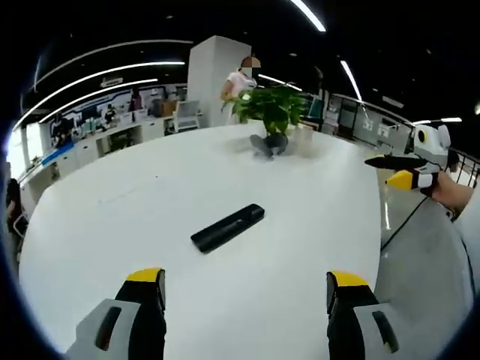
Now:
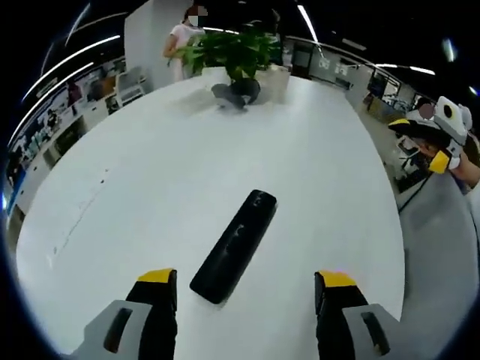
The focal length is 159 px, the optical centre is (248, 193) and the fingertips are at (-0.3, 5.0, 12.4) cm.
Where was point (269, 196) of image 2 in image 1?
[261, 209]
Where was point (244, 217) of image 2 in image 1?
[242, 215]
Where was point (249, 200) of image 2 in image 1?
[248, 208]
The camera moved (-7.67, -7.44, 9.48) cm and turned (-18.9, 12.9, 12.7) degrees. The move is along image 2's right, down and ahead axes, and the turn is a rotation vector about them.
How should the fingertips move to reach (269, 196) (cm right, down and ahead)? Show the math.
Match in image 1: (261, 209)
Lens distortion: small
Without the rotation = (261, 209) rotated by (18.9, -12.9, -12.7) degrees = (222, 157)
Disparity in x = 222 - 269 = -47 px
Pixels from centre = 222 - 248 = -26 px
Depth = (focal length · move right - pixels from centre · move ahead) / disparity = (159 · (-7.67) - (-26) · 9.48) / (-47) = (-1219.53 - (-246.48)) / (-47) = -973.05 / (-47) = 20.7 cm
Right of the camera = (x - centre x) · depth / focal length = (269 - 248) · 20.7 / 159 = 2.7 cm
Down from the camera = (y - centre y) · depth / focal length = (196 - 193) · 20.7 / 159 = 0.4 cm
From the fingertips = (right, down, depth) - fingertips = (2.7, 0.4, 20.7) - (-0.3, 5.0, 12.4) = (3.0, -4.6, 8.3) cm
Would closing now pinch that exact spot? no
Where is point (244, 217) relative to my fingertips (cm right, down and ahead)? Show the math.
Match in image 1: (242, 215)
Lens distortion: small
Without the rotation = (242, 215) rotated by (18.9, -12.9, -12.7) degrees = (204, 167)
Disparity in y = 167 - 217 = -50 px
Pixels from centre = 167 - 193 = -26 px
Depth = (focal length · move down - pixels from centre · move ahead) / disparity = (159 · (-7.44) - (-26) · 9.48) / (-50) = (-1182.96 - (-246.48)) / (-50) = -936.48 / (-50) = 18.7 cm
Right of the camera = (x - centre x) · depth / focal length = (244 - 248) · 18.7 / 159 = -0.5 cm
Down from the camera = (y - centre y) · depth / focal length = (217 - 193) · 18.7 / 159 = 2.8 cm
From the fingertips = (right, down, depth) - fingertips = (-0.5, 2.8, 18.7) - (-0.3, 5.0, 12.4) = (-0.2, -2.2, 6.3) cm
Would closing now pinch that exact spot? no
